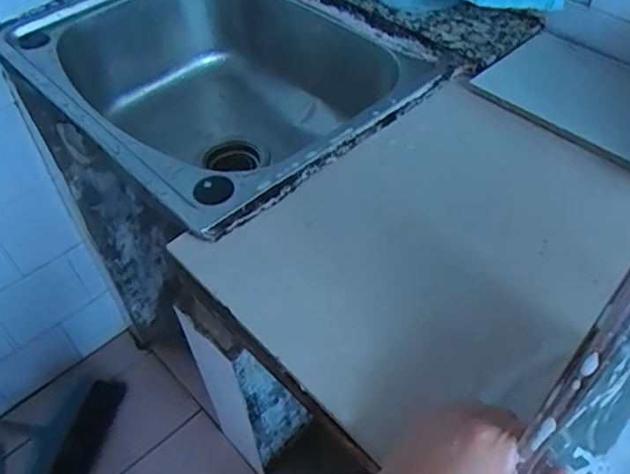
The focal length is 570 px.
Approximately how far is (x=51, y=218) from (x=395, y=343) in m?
0.78

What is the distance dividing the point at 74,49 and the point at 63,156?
0.19 m

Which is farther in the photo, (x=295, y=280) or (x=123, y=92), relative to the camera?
(x=123, y=92)

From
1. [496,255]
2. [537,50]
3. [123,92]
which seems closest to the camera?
[496,255]

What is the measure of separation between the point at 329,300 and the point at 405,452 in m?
0.16

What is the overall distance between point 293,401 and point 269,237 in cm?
48.1

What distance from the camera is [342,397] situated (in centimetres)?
42.0

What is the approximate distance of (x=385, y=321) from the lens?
469 millimetres

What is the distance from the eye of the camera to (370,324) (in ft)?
1.54

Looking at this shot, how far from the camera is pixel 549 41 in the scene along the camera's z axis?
0.66 m

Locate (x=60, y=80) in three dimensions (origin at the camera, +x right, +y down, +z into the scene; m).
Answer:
(-0.346, -0.213, 0.783)

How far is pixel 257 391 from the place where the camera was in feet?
2.66

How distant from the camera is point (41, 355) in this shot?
1.12 m

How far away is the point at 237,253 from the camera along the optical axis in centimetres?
50.8

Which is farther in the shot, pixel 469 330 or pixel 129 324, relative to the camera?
pixel 129 324

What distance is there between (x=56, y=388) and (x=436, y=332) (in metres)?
0.98

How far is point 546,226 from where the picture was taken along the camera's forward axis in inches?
19.69

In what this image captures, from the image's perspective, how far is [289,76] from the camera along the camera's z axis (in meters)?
0.97

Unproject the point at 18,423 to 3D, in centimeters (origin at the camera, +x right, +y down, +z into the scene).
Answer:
(-55.3, 34.8, 108.3)

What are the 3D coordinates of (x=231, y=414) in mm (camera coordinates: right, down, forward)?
(-155, 330, 1072)

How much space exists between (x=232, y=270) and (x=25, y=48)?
0.53m

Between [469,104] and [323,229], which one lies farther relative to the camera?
[469,104]

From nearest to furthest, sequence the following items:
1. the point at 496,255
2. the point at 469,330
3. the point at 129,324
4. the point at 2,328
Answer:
the point at 469,330
the point at 496,255
the point at 2,328
the point at 129,324
